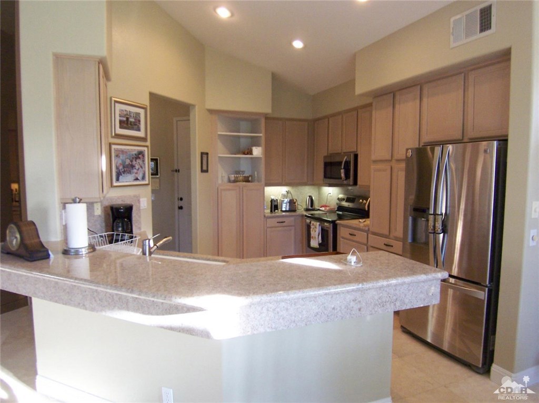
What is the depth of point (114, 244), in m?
2.641
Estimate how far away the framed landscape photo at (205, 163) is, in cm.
482.8
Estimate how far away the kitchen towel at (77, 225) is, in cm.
231.6
